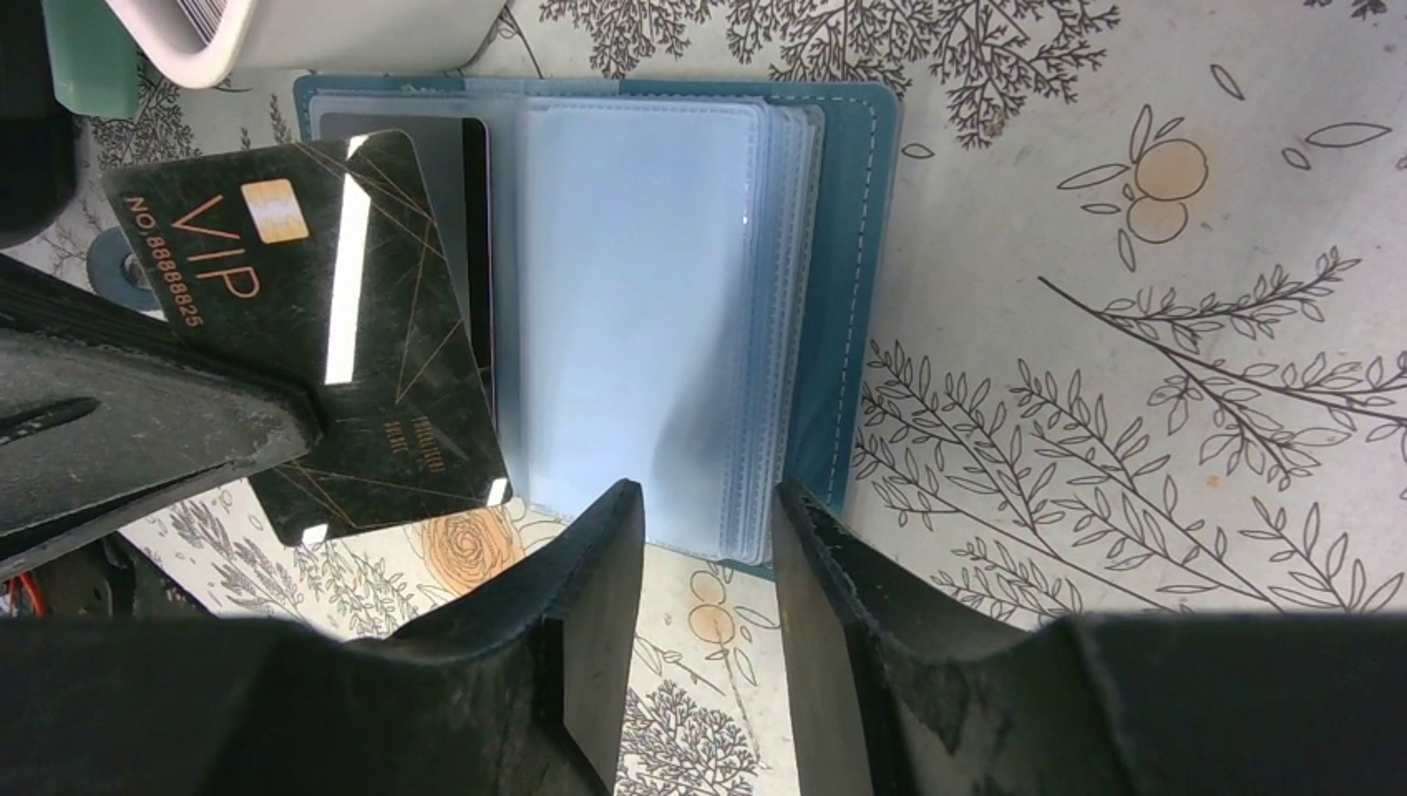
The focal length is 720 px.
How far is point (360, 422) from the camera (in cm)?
15.5
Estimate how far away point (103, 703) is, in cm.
3.2
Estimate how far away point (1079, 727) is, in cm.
3.2
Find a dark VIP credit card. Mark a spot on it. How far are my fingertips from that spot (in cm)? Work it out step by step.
Where the fingertips would meet: pixel (706, 494), depth ≈ 14.9 cm
Dark VIP credit card: pixel (281, 232), depth ≈ 13.4 cm
Ahead = object depth − fingertip depth = 13.4 − 14.9 = -1.5 cm
Right of the fingertips ≈ -8.0 cm
Down from the fingertips ≈ -5.1 cm
Total distance = √(ahead² + right² + down²) = √((-1.5)² + (-8.0)² + (-5.1)²) = 9.6 cm
